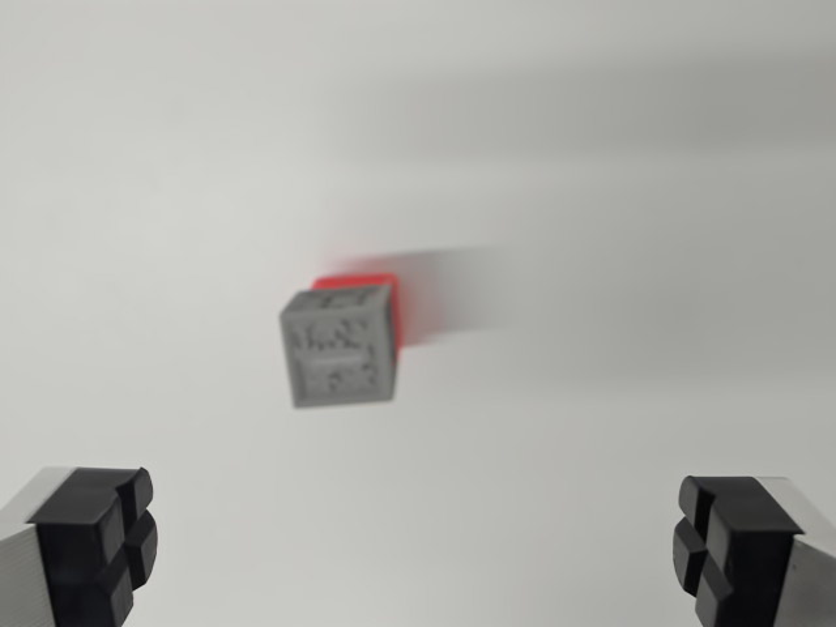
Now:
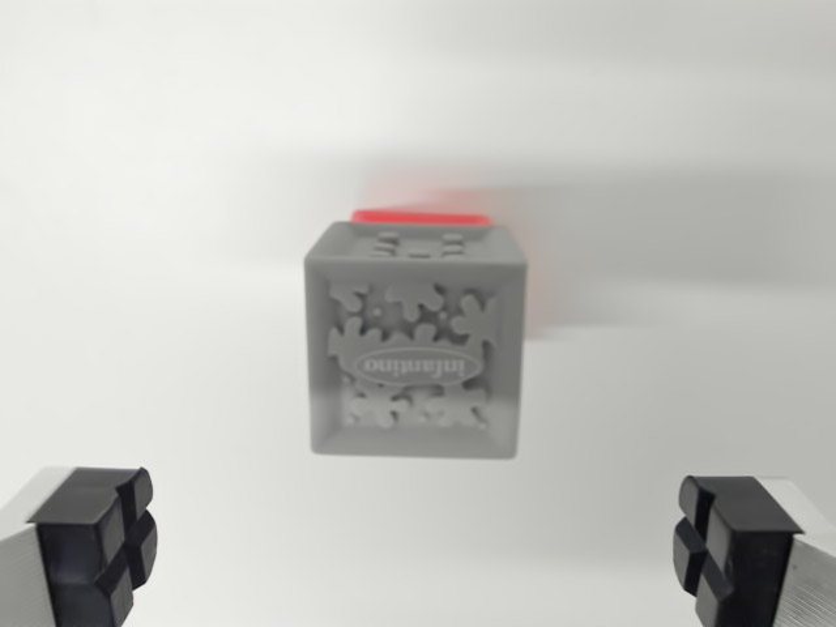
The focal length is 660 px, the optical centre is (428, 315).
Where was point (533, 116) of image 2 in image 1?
[411, 215]
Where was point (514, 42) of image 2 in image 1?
[394, 176]
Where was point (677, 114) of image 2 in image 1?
[493, 205]
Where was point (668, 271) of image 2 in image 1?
[505, 295]
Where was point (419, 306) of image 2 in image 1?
[336, 331]
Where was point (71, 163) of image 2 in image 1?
[147, 269]
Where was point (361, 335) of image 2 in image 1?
[309, 348]
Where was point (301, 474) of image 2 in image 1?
[301, 444]
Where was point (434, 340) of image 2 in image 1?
[344, 347]
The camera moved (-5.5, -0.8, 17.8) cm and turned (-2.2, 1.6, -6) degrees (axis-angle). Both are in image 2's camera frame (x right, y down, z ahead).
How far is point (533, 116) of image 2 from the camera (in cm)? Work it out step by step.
Match in image 1: (411, 215)
Lens distortion: small
Without the rotation = (411, 215) rotated by (2.2, -1.6, 6) degrees = (404, 187)
Shift in x = 404 - 533 = -129 px
Pixels from centre = 404 - 428 = -24 px
Depth = (focal length × move right - pixels from centre × move ahead) / shift = (660 × (-5.5) - (-24) × 17.8) / (-129) = (-3630 - (-427.2)) / (-129) = -3202.8 / (-129) = 24.8 cm
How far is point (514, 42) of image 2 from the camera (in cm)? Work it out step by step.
Match in image 1: (394, 176)
Lens distortion: small
Without the rotation = (394, 176) rotated by (2.2, -1.6, 6) degrees = (391, 145)
Shift in x = 391 - 514 = -123 px
Pixels from centre = 391 - 428 = -37 px
Depth = (focal length × move right - pixels from centre × move ahead) / shift = (660 × (-5.5) - (-37) × 17.8) / (-123) = (-3630 - (-658.6)) / (-123) = -2971.4 / (-123) = 24.2 cm
